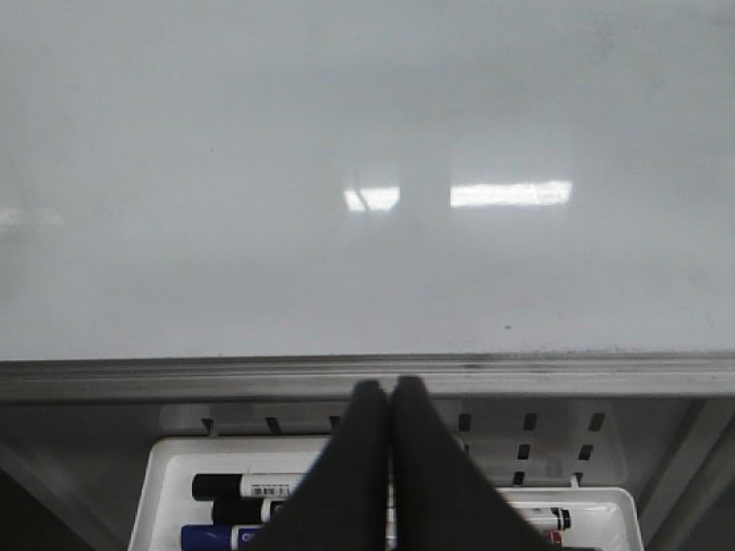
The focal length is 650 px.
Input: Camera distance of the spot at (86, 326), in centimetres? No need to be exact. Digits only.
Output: 29
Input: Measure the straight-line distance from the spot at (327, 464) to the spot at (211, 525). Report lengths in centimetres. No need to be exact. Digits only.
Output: 35
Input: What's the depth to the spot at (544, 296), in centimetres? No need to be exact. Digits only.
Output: 27
